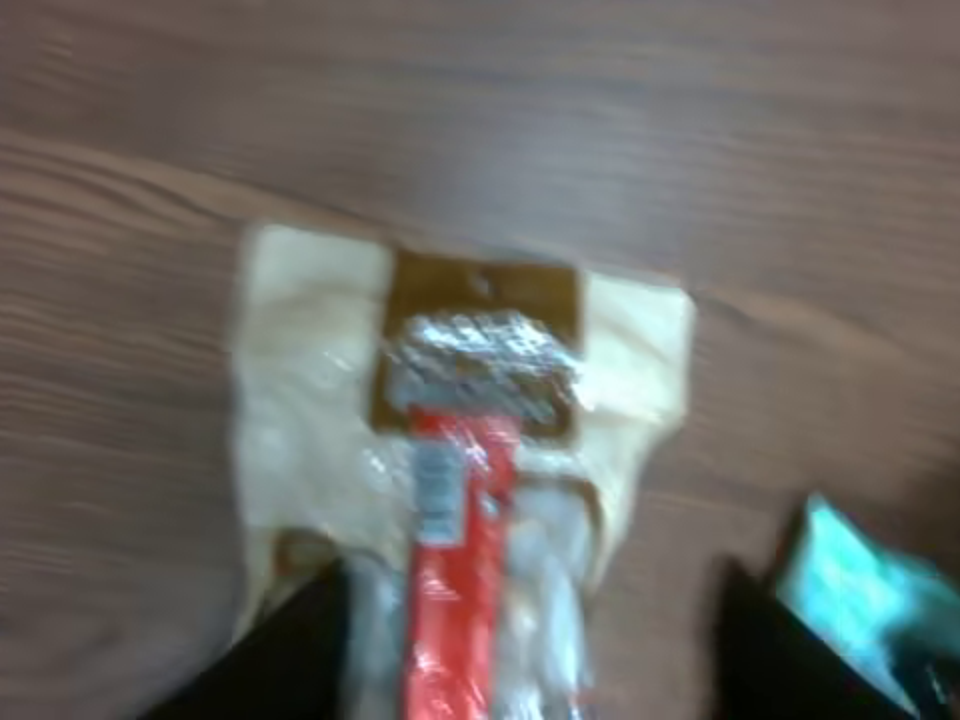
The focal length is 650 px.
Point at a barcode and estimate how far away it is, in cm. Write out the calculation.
Location: (437, 457)
Opposite edges: (440, 443), (440, 545)
Span in pixels = 545 - 443 = 102 px
Actual span ~ 3.2 cm
Depth = focal length * actual span / span in pixels = 650 * 3.2 / 102 = 20.4 cm
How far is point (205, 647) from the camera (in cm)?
23.5
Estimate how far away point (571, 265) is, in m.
0.234
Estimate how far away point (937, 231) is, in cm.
25.3
